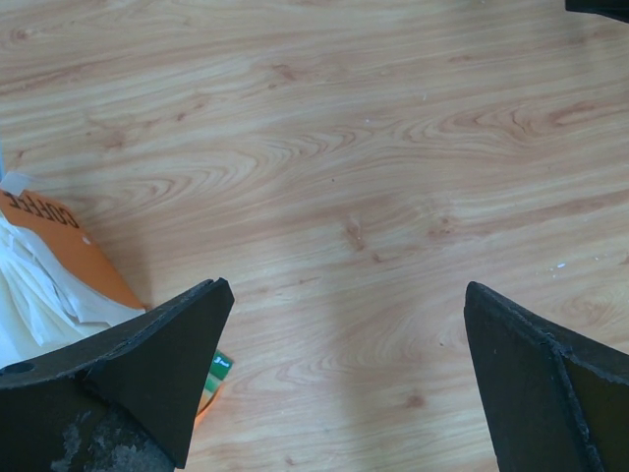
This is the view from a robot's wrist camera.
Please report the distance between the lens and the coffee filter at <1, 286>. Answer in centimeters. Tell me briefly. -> About 29.1cm.
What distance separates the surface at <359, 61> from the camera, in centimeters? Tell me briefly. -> 43.5cm.
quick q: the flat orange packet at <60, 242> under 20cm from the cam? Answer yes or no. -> no
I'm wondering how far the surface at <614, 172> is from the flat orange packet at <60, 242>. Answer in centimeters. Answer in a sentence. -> It comes to 52.2cm.
